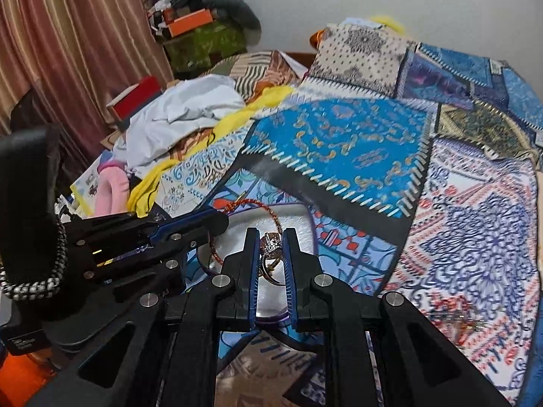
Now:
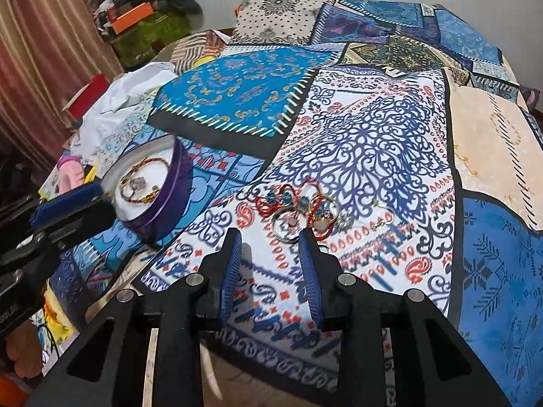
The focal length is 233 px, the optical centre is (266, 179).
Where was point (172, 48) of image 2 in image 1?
[231, 62]
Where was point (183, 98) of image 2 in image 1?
[292, 147]
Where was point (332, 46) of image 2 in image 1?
[425, 105]
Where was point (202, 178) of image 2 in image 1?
[330, 258]
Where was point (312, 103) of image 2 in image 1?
[431, 184]
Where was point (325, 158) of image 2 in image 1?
[471, 267]
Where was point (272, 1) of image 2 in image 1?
[357, 37]
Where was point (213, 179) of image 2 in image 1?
[345, 263]
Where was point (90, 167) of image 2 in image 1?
[138, 180]
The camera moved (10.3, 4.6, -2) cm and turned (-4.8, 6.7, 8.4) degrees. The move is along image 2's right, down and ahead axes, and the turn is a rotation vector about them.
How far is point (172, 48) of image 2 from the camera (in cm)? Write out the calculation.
In image 1: (231, 62)
Lens distortion: too large to triangulate
Depth by eye ≈ 96.8 cm
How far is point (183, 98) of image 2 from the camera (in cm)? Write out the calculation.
In image 1: (292, 147)
Lens distortion: too large to triangulate
Depth by eye ≈ 28.4 cm
